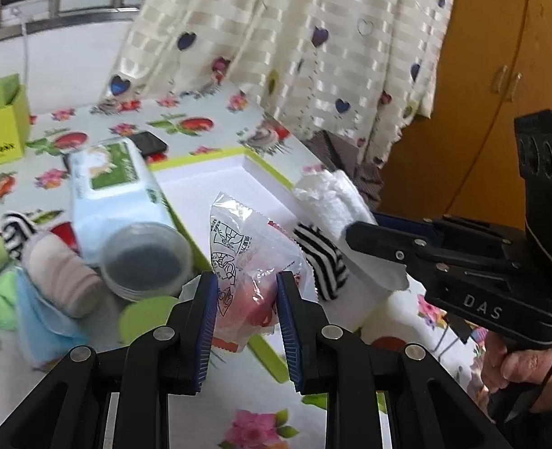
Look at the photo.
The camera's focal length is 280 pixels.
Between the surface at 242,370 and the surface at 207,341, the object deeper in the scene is the surface at 242,370.
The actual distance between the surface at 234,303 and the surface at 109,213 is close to 16.2 centimetres.
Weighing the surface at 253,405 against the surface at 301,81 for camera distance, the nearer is the surface at 253,405.
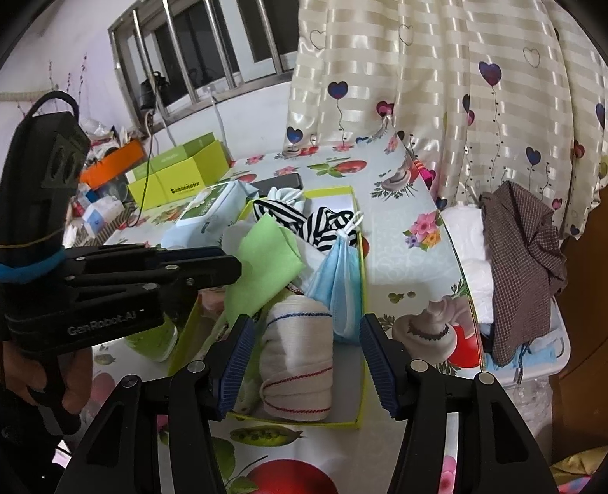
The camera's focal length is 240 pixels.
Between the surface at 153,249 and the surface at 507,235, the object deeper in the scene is the surface at 507,235.
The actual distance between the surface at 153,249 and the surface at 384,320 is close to 19.2 centimetres.
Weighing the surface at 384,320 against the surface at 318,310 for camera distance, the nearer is the surface at 318,310.
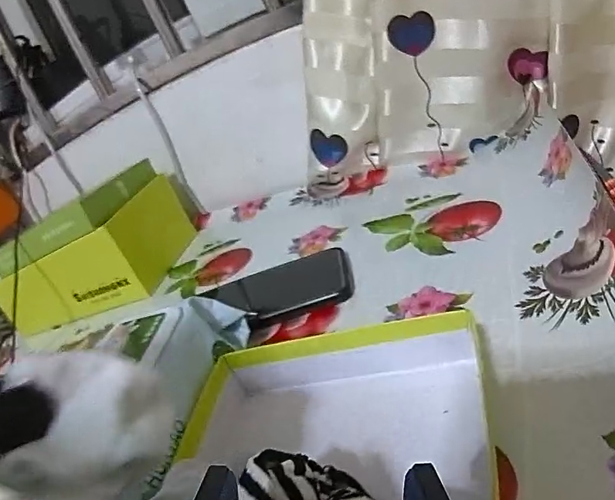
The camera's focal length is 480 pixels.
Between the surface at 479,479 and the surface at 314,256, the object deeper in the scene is the surface at 314,256.
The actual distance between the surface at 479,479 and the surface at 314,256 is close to 25.8 centimetres.
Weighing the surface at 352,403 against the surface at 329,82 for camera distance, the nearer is the surface at 352,403.
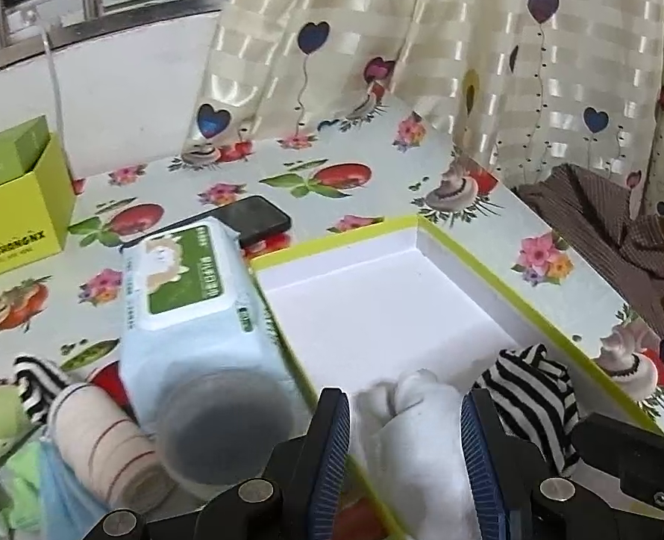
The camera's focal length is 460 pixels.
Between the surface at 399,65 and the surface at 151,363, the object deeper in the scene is the surface at 399,65.
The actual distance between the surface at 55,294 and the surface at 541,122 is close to 77.8 centimetres.
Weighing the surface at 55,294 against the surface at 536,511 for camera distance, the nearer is the surface at 536,511.
